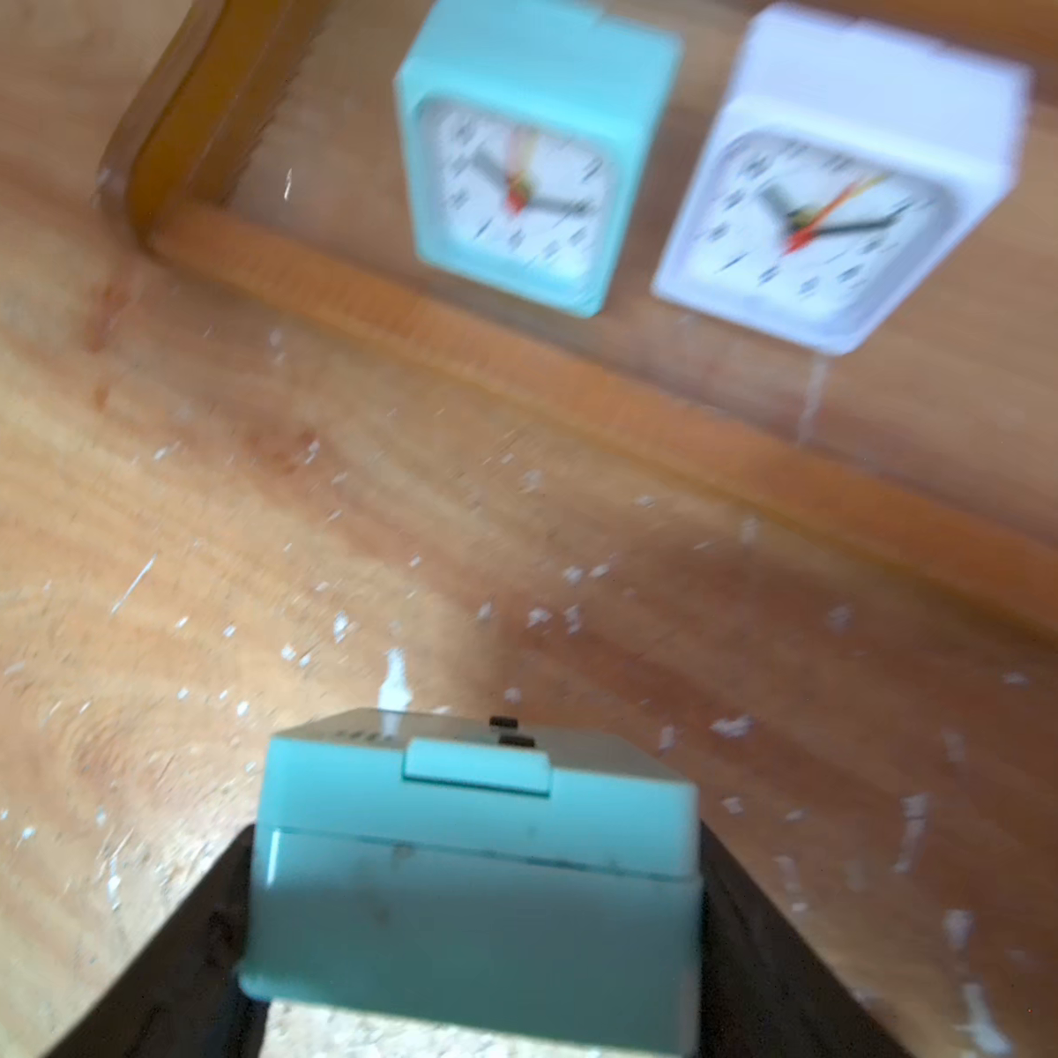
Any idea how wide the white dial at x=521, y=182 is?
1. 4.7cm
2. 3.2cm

1.

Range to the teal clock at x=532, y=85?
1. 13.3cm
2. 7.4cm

1.

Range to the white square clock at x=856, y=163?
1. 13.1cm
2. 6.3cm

1.

